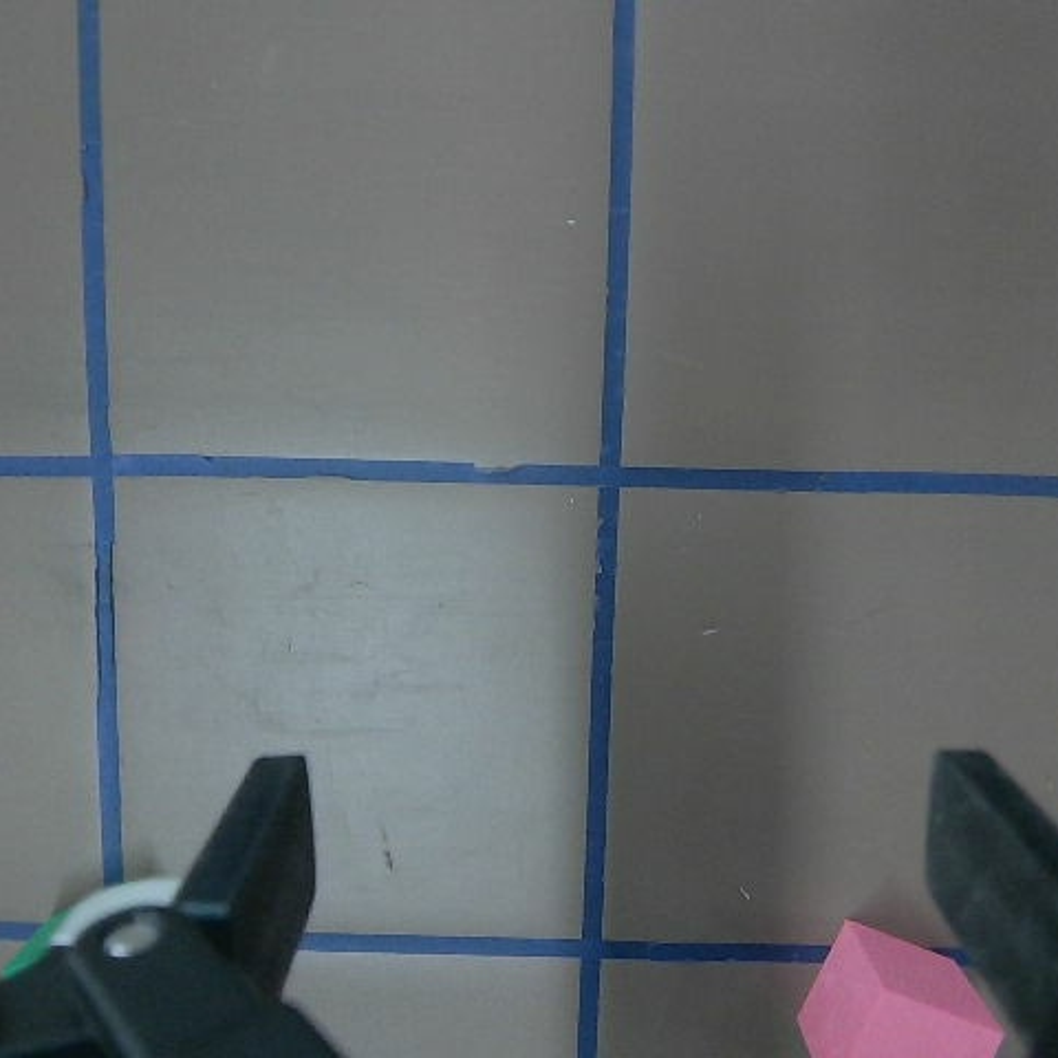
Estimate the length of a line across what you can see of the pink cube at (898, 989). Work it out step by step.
Real size ≈ 7.3 cm
Edge pixels: (812, 989), (973, 989)
Apparent size = 973 - 812 = 161 px
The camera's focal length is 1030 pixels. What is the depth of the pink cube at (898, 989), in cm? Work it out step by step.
Depth = focal length · real size / apparent size = 1030 · 7.3 / 161 = 46.7 cm
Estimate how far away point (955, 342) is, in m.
0.469
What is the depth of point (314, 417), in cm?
47.5
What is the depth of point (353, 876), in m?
0.506
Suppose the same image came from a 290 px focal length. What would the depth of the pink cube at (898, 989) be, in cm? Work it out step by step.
Depth = focal length · real size / apparent size = 290 · 7.3 / 161 = 13.1 cm
